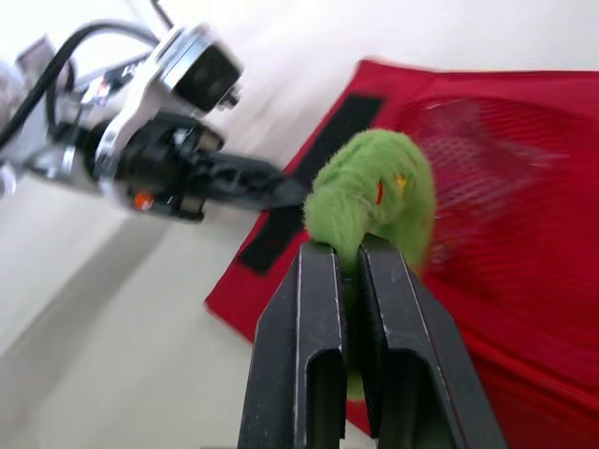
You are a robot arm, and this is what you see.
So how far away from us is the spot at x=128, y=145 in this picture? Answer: ~205 millimetres
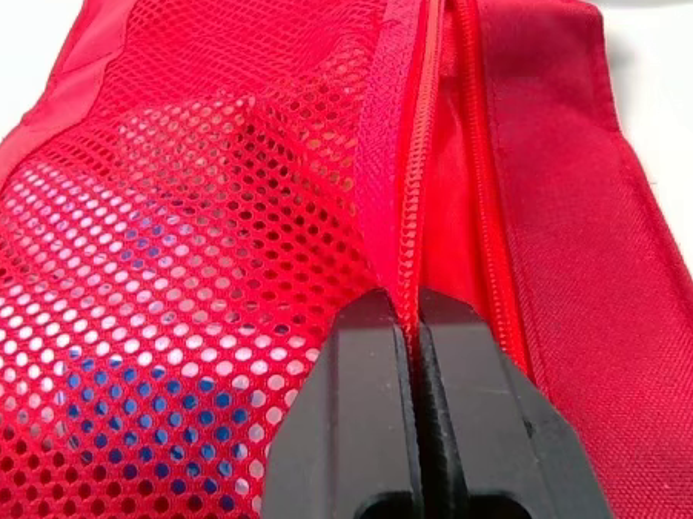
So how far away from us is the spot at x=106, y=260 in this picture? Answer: ~121 millimetres
